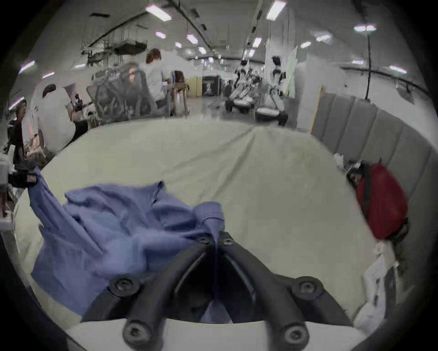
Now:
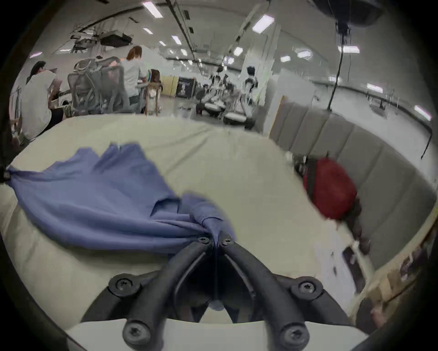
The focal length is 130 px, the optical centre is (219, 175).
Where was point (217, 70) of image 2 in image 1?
[241, 64]
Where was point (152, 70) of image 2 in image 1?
[175, 72]
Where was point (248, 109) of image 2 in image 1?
[280, 103]
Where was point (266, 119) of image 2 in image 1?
[299, 113]
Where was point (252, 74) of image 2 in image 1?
[278, 64]
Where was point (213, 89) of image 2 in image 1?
[240, 85]
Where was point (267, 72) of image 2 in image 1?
[291, 61]
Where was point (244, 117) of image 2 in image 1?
[277, 111]
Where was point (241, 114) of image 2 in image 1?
[273, 108]
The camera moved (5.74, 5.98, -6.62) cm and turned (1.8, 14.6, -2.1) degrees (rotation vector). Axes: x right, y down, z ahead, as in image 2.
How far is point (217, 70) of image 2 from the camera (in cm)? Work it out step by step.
In image 1: (241, 64)
Lens distortion: too large to triangulate
Depth ≈ 282.0 cm
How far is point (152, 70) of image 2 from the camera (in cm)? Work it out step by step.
In image 1: (175, 72)
Lens distortion: too large to triangulate
Depth ≈ 136.8 cm
